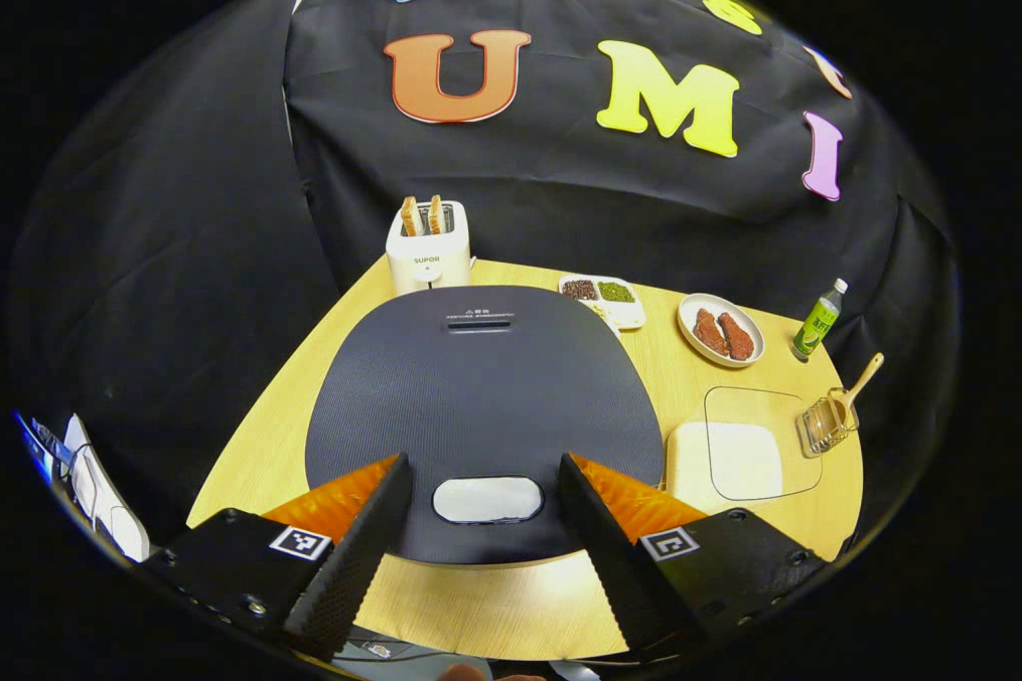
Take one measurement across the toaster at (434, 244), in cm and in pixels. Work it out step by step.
Real span: about 11.8 cm
Endpoints: (385, 252), (468, 240)
Span in pixels = sqrt((468 - 385)^2 + (252 - 240)^2) = 84 px
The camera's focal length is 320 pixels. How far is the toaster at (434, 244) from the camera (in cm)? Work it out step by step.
Depth = focal length * real span / span in pixels = 320 * 11.8 / 84 = 45.0 cm
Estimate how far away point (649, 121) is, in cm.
48.0
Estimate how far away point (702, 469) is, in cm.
29.3
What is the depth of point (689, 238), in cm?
63.3
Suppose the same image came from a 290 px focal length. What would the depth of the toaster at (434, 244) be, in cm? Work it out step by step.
Depth = focal length * real span / span in pixels = 290 * 11.8 / 84 = 40.7 cm
